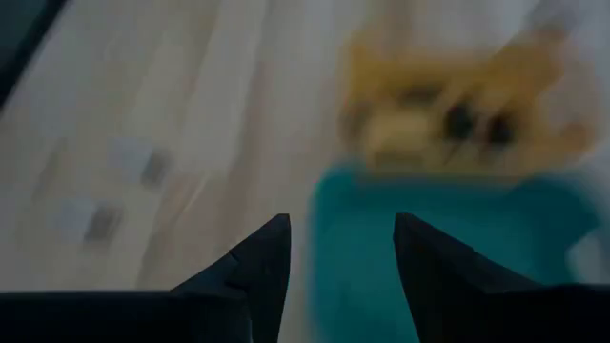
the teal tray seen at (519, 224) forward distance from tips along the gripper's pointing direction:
8.2 cm.
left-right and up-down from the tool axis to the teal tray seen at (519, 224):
Right 12.8 cm; down 4.7 cm.
